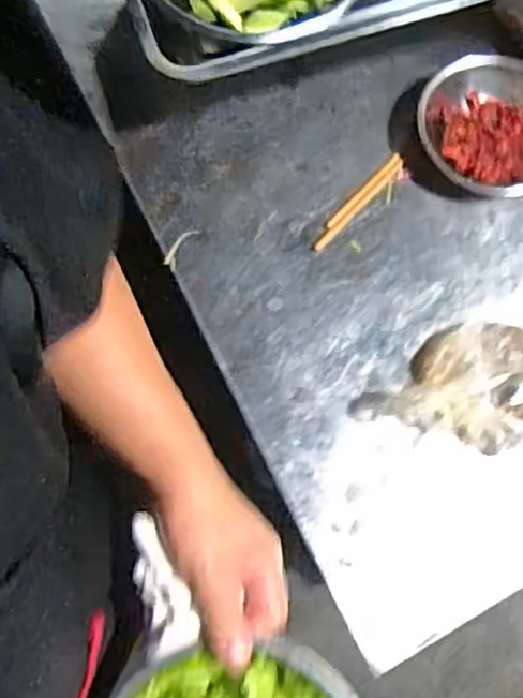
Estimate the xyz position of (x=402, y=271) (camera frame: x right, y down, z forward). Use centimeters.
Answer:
(13.5, -7.4, 66.3)

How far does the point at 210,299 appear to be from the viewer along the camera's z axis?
0.663 metres

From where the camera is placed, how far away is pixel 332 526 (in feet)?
2.044

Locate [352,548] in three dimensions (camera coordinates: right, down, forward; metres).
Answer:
(0.078, 0.170, 0.619)

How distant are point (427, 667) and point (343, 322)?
97.9 centimetres

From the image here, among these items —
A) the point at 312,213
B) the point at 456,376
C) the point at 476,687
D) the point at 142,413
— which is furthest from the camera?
the point at 476,687

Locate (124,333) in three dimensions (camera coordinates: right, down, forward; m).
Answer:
(-0.085, -0.010, 0.451)

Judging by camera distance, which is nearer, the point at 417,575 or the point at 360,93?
the point at 417,575

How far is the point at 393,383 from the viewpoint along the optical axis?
631 mm

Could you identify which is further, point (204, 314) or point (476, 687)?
point (476, 687)

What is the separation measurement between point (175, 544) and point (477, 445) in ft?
0.975

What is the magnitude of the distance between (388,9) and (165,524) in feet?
1.474

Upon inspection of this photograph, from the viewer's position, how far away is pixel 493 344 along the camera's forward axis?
2.057ft

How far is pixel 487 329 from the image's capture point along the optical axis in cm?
62.7

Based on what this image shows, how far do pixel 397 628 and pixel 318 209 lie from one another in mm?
378

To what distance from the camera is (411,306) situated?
653mm

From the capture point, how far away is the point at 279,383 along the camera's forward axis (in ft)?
2.116

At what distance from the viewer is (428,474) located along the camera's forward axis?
2.070 feet

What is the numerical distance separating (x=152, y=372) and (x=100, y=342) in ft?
0.130

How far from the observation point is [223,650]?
1.518 feet

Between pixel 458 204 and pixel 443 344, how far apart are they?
147 mm

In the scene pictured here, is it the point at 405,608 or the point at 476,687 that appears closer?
the point at 405,608

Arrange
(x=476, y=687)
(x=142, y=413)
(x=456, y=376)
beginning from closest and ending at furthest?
(x=142, y=413), (x=456, y=376), (x=476, y=687)
